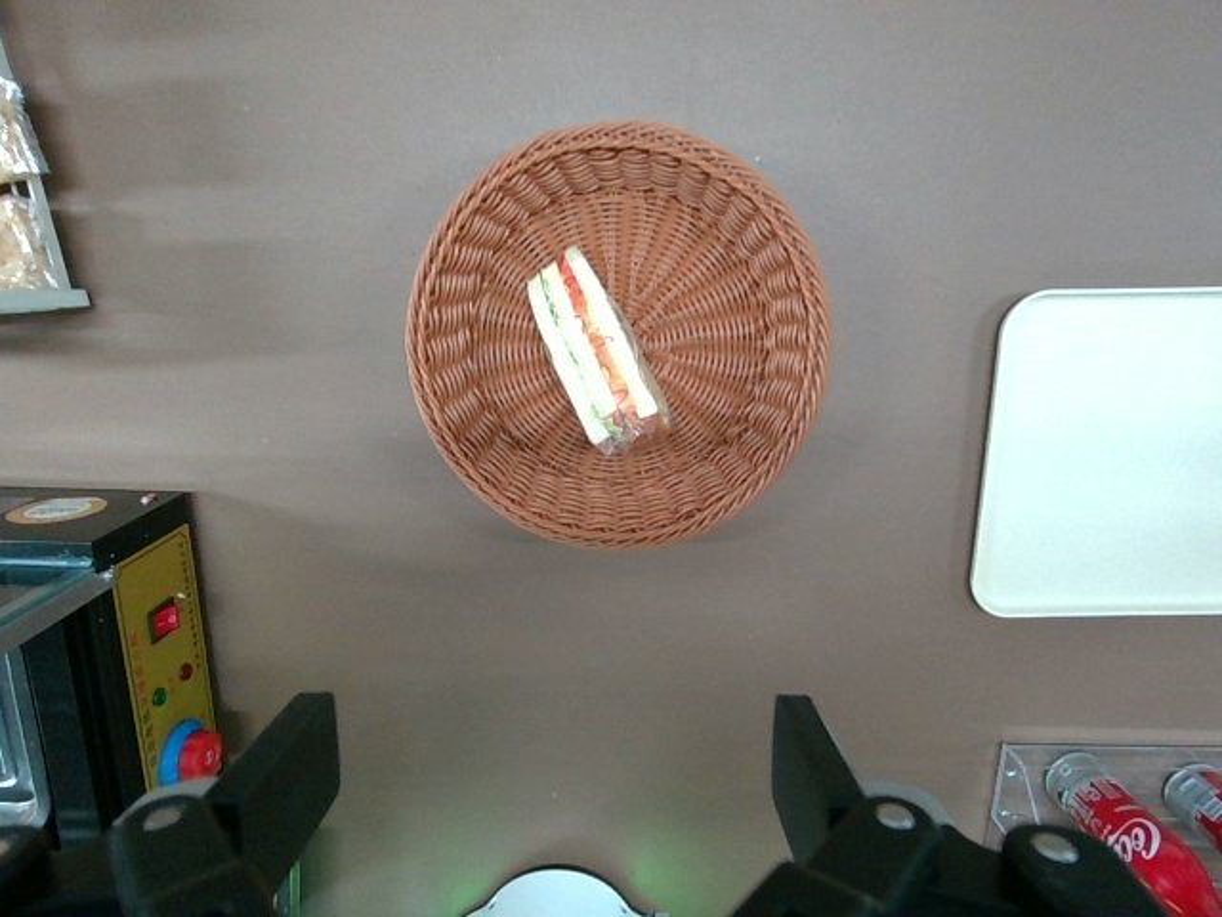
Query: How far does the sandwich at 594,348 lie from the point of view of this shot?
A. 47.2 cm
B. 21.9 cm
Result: A
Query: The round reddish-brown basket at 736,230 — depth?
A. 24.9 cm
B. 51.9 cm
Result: B
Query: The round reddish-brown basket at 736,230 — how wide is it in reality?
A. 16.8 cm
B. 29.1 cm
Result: B
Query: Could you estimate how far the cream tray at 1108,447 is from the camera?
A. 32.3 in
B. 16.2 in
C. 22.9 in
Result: C
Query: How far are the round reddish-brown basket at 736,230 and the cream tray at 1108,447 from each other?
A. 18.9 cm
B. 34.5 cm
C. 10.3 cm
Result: B
